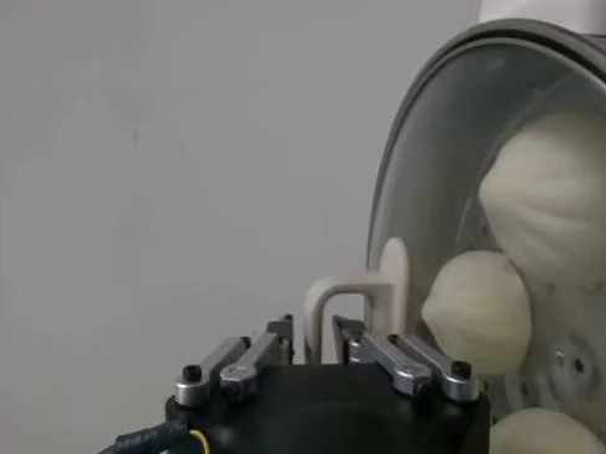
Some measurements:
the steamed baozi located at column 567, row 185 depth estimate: 16.0 centimetres
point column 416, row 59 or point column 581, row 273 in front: Point column 581, row 273
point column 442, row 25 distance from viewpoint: 46.1 centimetres
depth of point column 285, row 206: 46.7 centimetres
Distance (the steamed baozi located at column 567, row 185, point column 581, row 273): 3.8 centimetres
